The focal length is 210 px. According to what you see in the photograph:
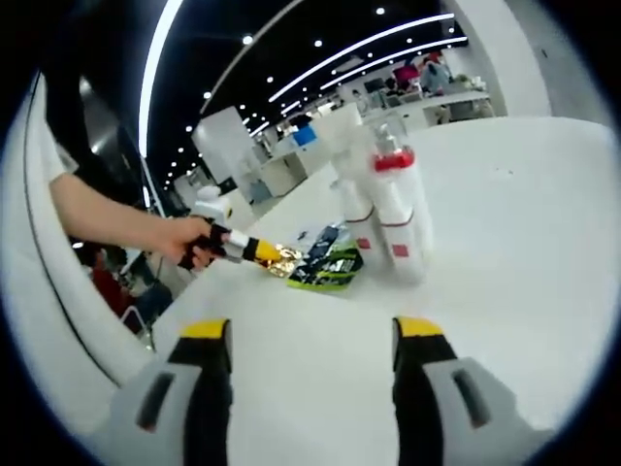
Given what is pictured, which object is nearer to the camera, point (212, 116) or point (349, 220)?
point (349, 220)

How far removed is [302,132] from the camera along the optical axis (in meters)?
2.885

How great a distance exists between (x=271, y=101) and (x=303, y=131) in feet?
8.935

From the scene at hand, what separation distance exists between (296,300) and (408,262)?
0.156m

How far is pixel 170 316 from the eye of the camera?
396 millimetres

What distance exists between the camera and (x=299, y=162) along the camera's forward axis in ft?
12.000

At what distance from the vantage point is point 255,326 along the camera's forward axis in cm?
25.3

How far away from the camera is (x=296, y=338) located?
0.682 ft

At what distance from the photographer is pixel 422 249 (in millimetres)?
179

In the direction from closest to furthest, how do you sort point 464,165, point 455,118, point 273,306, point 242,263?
1. point 273,306
2. point 464,165
3. point 242,263
4. point 455,118

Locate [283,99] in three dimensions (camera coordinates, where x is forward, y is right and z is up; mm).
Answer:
(4616, -765, 3535)

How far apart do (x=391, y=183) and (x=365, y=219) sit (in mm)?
53

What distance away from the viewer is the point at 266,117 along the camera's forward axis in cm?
471.9

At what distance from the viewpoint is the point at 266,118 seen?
4730mm

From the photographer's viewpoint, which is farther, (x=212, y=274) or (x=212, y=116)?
(x=212, y=116)

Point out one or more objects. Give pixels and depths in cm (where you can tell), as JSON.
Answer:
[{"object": "black ceiling", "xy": [291, 39]}, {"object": "white pillar", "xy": [228, 146], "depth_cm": 397.4}]

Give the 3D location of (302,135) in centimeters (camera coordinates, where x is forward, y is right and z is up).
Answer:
(290.2, -15.5, 147.6)

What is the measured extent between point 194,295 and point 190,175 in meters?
5.538
